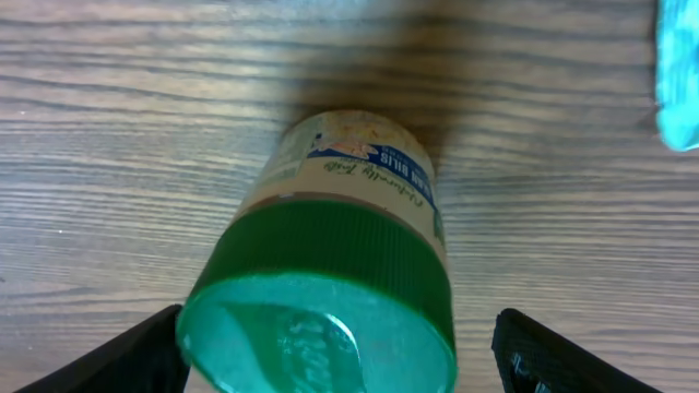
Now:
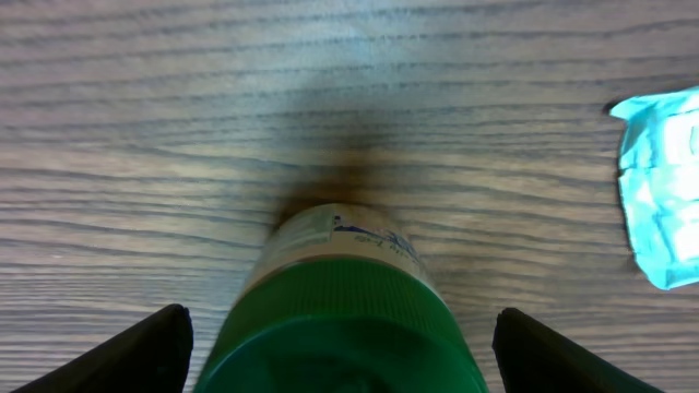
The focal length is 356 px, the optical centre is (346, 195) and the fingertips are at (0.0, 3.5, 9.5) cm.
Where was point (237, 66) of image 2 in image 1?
out of view
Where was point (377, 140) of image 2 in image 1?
out of view
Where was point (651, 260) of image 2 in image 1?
[678, 113]
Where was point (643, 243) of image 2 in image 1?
[673, 92]
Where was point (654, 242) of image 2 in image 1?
[688, 91]
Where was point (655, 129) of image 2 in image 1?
out of view
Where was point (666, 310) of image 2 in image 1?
[686, 176]
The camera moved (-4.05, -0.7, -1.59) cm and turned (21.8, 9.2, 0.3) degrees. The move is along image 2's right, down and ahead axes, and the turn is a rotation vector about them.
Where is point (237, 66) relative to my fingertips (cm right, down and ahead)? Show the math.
In image 1: out of view, so can't triangulate
Depth by eye ≈ 13.5 cm
Right of the camera = (x − centre x) × depth / focal length = (237 − 346) × 13.5 / 356 = -4.1 cm
Down from the camera = (y − centre y) × depth / focal length = (66 − 195) × 13.5 / 356 = -4.9 cm
Offset = (right, down, depth) − fingertips = (-4.1, -4.9, 13.5) − (0.0, 3.5, 9.5) = (-4.1, -8.4, 4.0) cm
Between the fingers? no
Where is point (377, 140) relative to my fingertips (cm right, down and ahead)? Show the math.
In image 1: out of view, so can't triangulate
Depth by eye ≈ 14.2 cm
Right of the camera = (x − centre x) × depth / focal length = (377 − 346) × 14.2 / 356 = 1.2 cm
Down from the camera = (y − centre y) × depth / focal length = (140 − 195) × 14.2 / 356 = -2.2 cm
Offset = (right, down, depth) − fingertips = (1.2, -2.2, 14.2) − (0.0, 3.5, 9.5) = (1.2, -5.7, 4.7) cm
Between the fingers? no
